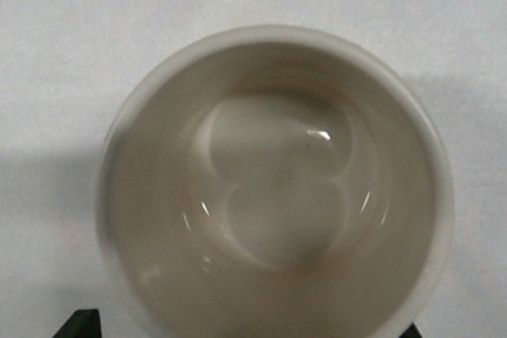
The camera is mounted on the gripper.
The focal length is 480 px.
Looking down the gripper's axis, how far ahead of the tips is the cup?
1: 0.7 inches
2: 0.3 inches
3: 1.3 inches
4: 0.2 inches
3
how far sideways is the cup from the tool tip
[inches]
right 0.5 inches
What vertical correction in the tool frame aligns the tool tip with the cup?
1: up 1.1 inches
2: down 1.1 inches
1
